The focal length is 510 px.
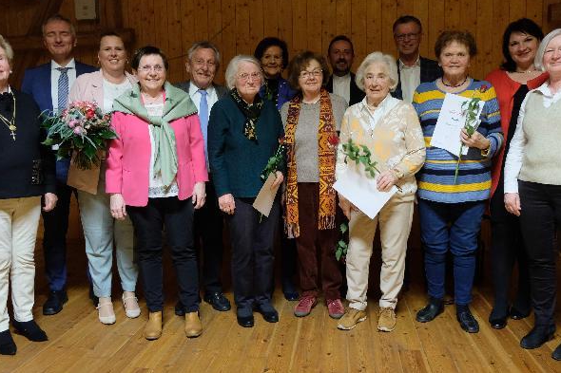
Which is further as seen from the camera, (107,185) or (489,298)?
(489,298)

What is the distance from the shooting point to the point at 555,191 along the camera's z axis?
232cm

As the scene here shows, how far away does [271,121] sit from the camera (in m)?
2.77

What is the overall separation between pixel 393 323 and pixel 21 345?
1.99 m

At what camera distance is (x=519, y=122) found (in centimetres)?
251

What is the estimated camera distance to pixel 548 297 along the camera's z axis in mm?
2568

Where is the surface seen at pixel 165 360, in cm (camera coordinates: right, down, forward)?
(-56, 85, 251)

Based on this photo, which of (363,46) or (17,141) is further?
(363,46)

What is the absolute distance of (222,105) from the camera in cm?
272

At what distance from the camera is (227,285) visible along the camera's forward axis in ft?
12.1

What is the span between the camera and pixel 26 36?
4.95m

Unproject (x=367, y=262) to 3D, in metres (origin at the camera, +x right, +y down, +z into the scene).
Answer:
(0.48, 0.42, 2.82)

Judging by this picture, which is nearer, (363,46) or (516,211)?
(516,211)

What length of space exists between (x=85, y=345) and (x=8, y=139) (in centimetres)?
112

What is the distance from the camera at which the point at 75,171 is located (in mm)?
2818

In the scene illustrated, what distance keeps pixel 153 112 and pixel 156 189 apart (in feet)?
1.30

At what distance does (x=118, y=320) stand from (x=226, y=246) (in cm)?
202

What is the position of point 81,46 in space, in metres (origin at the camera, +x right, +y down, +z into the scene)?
(-1.95, -1.38, 5.00)

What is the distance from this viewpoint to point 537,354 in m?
2.49

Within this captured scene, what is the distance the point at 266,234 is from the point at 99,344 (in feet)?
3.45

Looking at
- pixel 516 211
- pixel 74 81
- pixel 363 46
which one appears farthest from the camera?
pixel 363 46

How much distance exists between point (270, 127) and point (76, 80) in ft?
3.76

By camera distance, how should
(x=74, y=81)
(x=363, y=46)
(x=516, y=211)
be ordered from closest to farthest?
1. (x=516, y=211)
2. (x=74, y=81)
3. (x=363, y=46)
